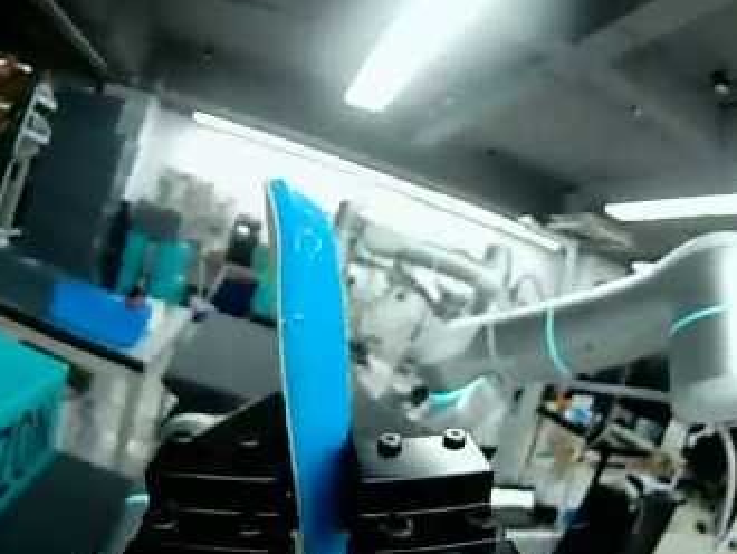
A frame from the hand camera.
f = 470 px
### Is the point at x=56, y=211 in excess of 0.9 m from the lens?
Yes

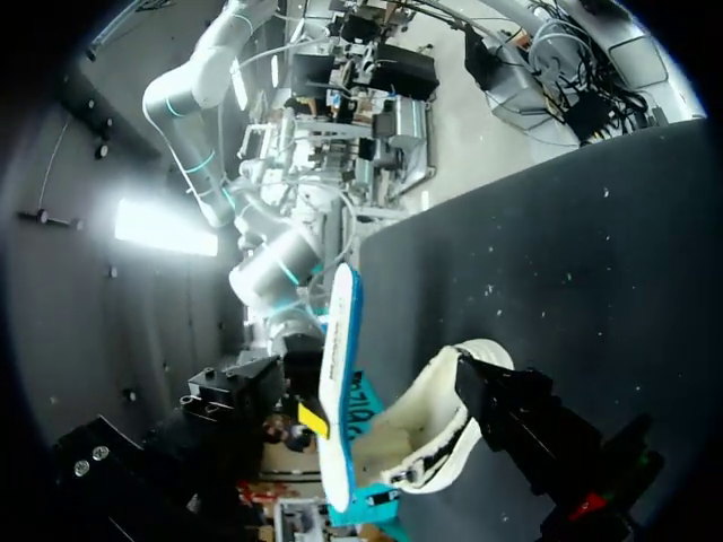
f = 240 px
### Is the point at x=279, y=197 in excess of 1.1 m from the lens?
Yes

